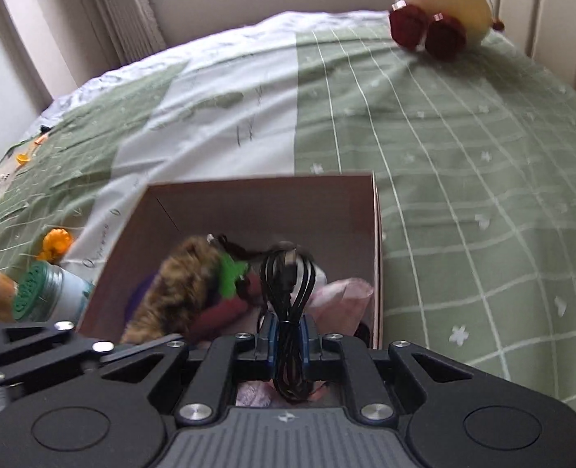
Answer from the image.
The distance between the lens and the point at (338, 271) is 9.2 inches.
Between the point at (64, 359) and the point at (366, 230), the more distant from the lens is the point at (366, 230).
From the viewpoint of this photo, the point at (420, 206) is 10.2 inches away.
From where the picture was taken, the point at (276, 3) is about 59.6 inches away.
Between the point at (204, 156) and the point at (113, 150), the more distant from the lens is the point at (113, 150).
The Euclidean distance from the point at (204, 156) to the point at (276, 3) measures 69.0 inches.
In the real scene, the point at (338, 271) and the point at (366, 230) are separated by 1.6 inches, point to point.
